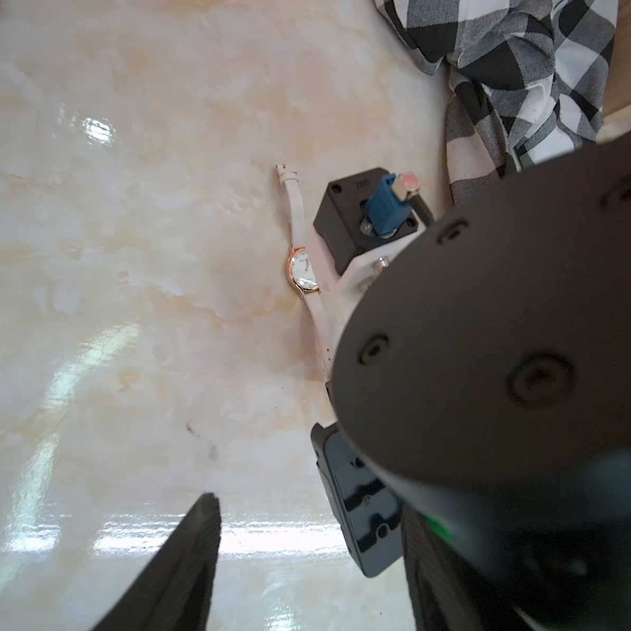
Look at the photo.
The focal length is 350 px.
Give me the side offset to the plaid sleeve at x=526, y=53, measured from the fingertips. 0.165 m right.
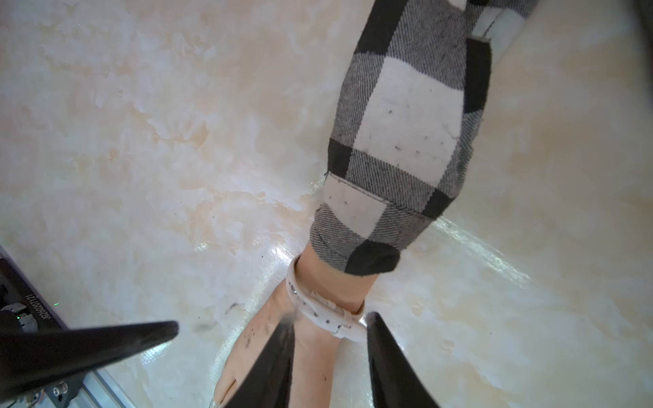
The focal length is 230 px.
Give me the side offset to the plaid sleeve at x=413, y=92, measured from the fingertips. 0.031 m right.
